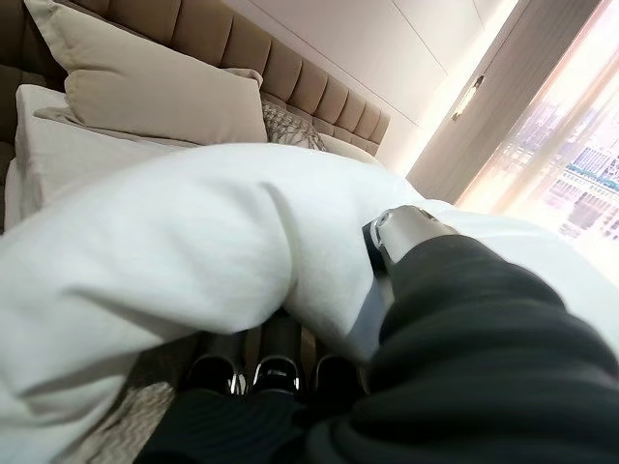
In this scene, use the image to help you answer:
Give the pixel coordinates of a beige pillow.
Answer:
[146,87]

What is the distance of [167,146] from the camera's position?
776 mm

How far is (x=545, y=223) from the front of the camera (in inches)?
91.77

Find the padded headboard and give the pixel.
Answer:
[291,81]

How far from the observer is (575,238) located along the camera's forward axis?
2.242 meters

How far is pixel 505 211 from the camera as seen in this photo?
245.8 centimetres
